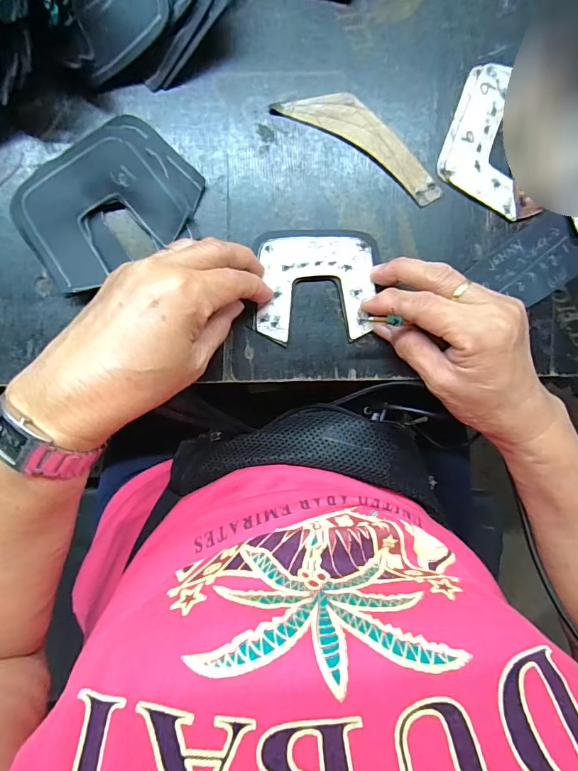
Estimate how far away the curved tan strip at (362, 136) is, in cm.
29.4
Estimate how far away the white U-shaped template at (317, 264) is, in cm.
29.8
